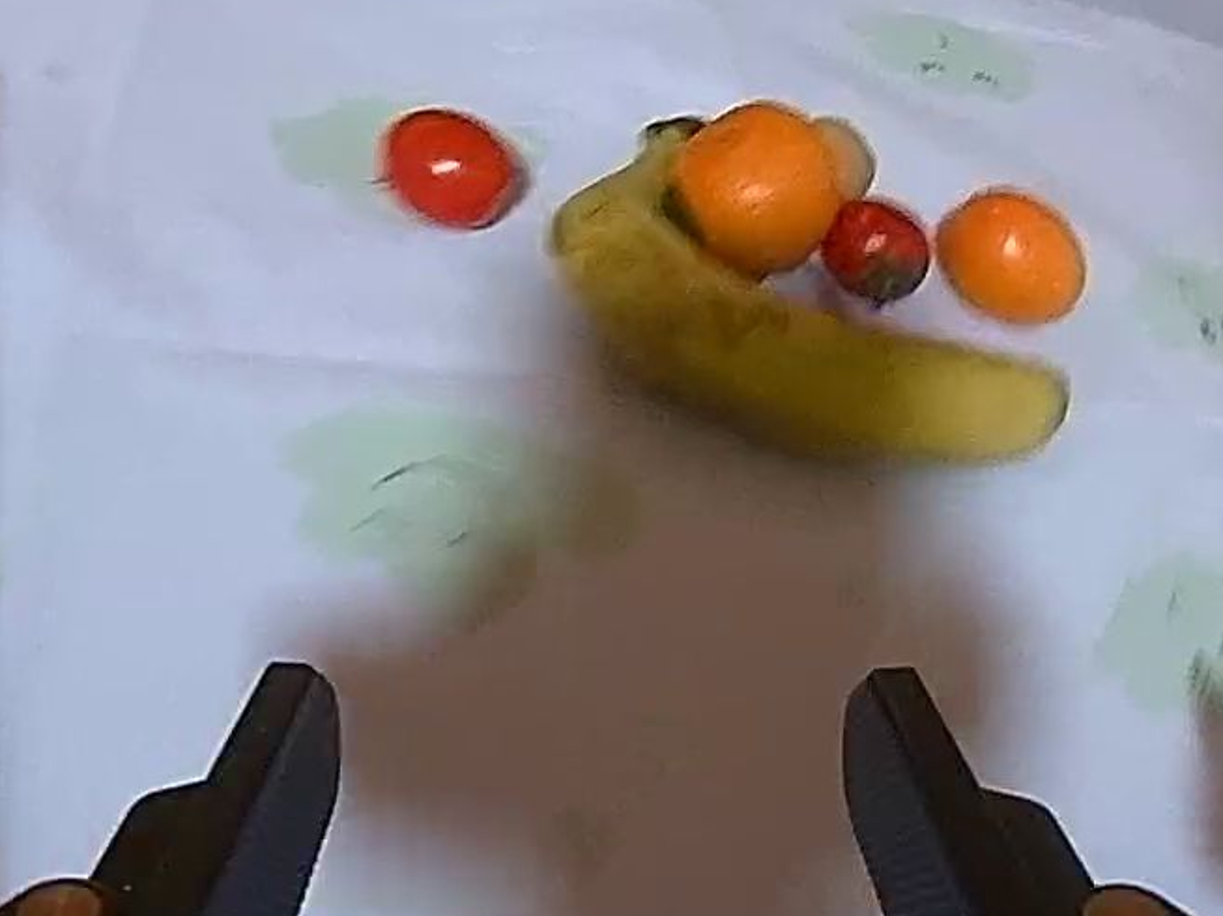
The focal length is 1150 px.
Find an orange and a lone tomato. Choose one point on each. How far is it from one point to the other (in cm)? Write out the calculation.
Orange: pixel (758, 187), depth ≈ 25.9 cm
Lone tomato: pixel (449, 167), depth ≈ 25.5 cm
Gap in the image plane ≈ 7.0 cm
Depth gap = 25.9 - 25.5 = 0.4 cm
Distance = √(gap in the image plane² + depth gap²) = √(7.0² + 0.4²) = 7.0 cm
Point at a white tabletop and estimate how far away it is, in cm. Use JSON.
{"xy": [150, 391], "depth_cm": 22.2}
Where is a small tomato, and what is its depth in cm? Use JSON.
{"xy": [874, 243], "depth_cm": 27.5}
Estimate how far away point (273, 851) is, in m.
0.09
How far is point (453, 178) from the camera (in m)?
0.26
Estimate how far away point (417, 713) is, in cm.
19.8
